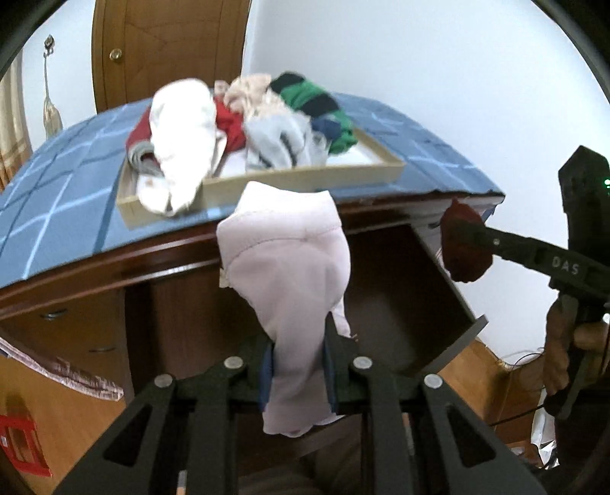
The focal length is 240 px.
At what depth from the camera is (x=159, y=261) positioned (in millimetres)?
170

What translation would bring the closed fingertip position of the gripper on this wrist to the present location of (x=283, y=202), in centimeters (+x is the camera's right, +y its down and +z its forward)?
(-0.9, -6.8, 0.0)

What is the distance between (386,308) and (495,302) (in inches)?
33.61

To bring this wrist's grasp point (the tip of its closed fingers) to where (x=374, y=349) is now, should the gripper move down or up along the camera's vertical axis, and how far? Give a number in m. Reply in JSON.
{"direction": "down", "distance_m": 0.086}

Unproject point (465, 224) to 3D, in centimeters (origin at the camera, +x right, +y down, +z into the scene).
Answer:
(12.7, -2.7, 14.3)

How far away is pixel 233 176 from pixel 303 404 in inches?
6.51

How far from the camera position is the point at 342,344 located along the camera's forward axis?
9.3 cm

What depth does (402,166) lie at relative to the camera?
252 mm

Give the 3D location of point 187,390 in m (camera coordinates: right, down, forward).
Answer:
(-0.039, 0.046, 0.067)

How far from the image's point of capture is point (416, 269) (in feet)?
1.132

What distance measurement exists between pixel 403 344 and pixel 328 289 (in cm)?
24.6

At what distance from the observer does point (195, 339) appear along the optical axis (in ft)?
0.856

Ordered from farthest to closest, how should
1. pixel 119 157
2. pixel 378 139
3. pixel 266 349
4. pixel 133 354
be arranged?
pixel 378 139
pixel 119 157
pixel 133 354
pixel 266 349

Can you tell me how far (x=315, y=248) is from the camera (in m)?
0.128

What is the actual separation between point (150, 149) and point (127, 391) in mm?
227

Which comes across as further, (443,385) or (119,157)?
(119,157)

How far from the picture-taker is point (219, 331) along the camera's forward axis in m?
0.273

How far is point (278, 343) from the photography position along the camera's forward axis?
9.4 cm

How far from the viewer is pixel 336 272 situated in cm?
12.4

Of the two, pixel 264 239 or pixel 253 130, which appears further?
pixel 253 130

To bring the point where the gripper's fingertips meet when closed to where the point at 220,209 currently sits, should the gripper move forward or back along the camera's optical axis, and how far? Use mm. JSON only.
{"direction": "forward", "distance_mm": 56}

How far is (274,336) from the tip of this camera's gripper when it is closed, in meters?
0.035

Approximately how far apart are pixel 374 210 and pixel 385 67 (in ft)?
2.554

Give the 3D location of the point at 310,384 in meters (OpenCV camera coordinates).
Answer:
(0.005, 0.058, 0.099)

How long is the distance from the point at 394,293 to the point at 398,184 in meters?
0.172

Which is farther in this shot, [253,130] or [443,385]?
[253,130]

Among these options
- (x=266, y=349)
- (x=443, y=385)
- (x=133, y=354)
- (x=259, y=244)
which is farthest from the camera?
(x=133, y=354)
